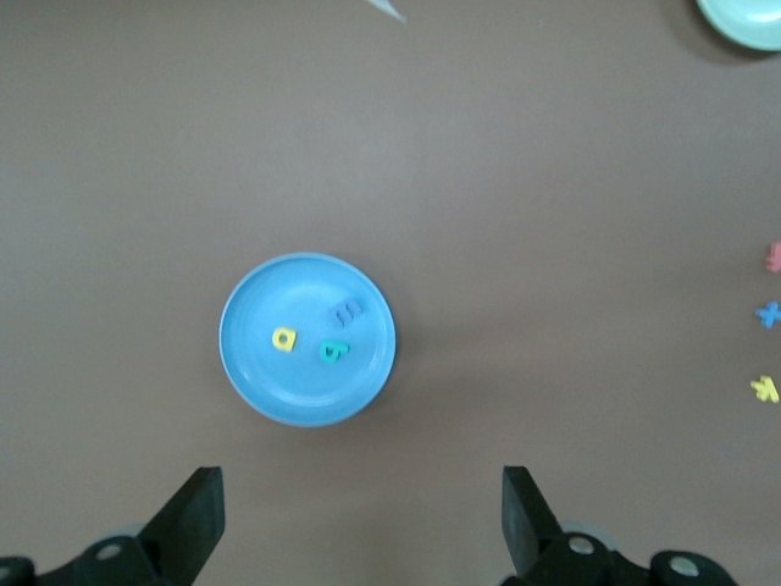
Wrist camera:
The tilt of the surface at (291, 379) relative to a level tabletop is 3°.
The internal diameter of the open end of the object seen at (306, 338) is 0.188 metres.
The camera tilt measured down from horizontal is 82°.
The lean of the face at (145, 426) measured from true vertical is 90°.
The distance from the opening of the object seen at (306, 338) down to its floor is 0.022 metres.
